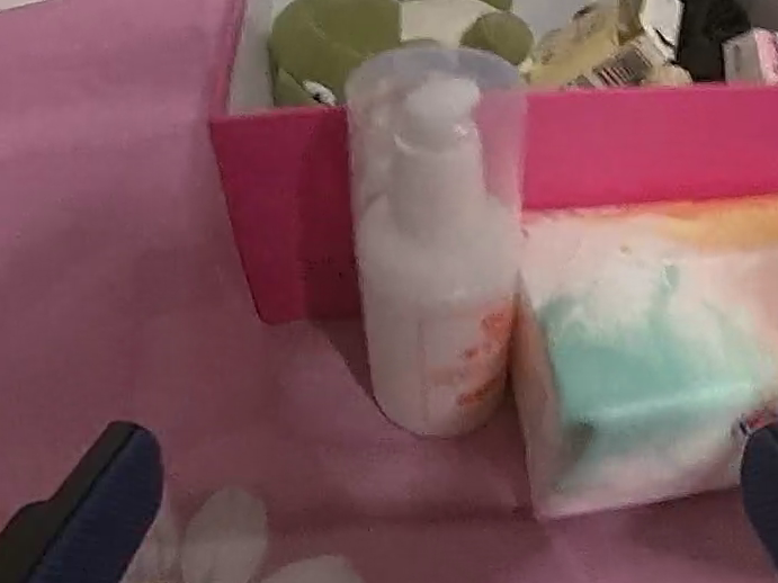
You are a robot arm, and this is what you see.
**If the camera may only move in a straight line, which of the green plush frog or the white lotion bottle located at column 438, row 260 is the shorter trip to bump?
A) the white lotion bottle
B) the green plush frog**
A

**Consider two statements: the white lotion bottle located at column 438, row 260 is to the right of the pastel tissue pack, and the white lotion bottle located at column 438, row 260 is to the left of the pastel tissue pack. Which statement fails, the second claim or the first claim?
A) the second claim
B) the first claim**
B

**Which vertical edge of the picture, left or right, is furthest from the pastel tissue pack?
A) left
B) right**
A

